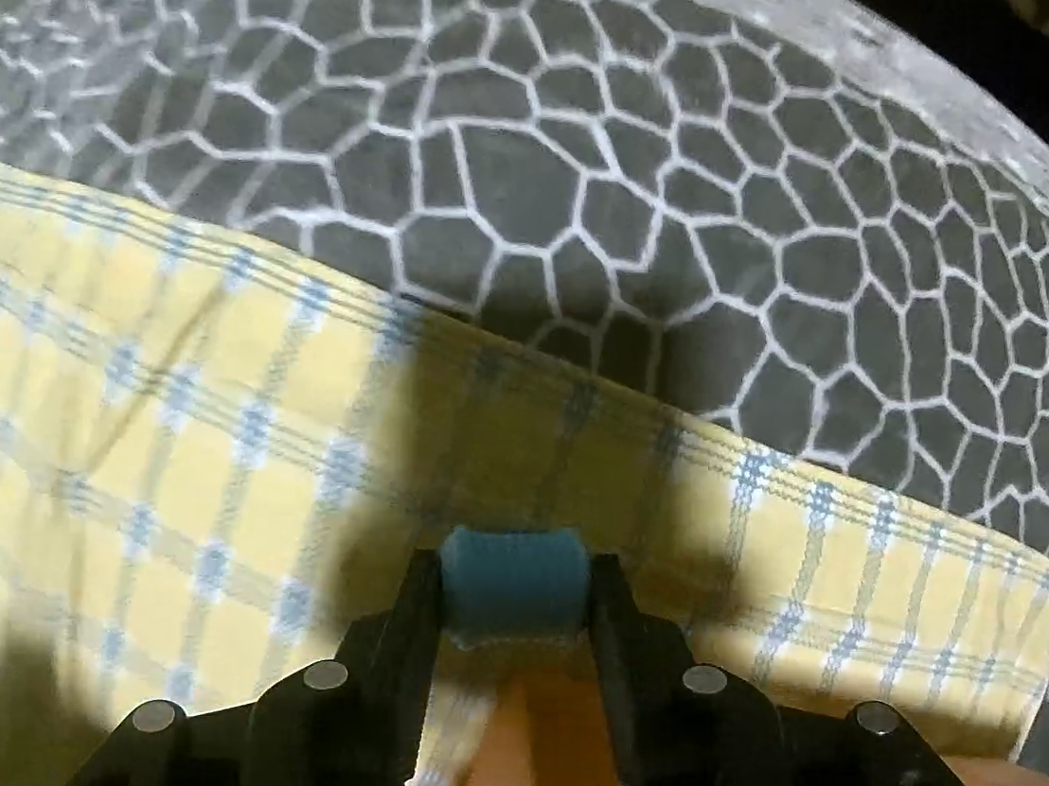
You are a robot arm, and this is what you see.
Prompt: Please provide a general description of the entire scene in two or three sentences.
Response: A black gripper holds a small blue object between its two fingers above a yellow checked cloth with blue and white stripes. Beyond the cloth is a dark grey surface covered with an irregular network of white lines, bordered by a pale curved edge. Something orange is partly visible beneath the gripper at the bottom of the image.

Prompt: how wide would u say the blue roll at (515, 581) is
Give it in mm.
Response: 29

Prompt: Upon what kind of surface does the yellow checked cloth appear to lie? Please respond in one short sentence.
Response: It appears to lie on a dark grey surface patterned with irregular white cell-like lines.

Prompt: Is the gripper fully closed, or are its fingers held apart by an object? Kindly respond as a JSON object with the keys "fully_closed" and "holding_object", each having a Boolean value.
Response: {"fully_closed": false, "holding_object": true}

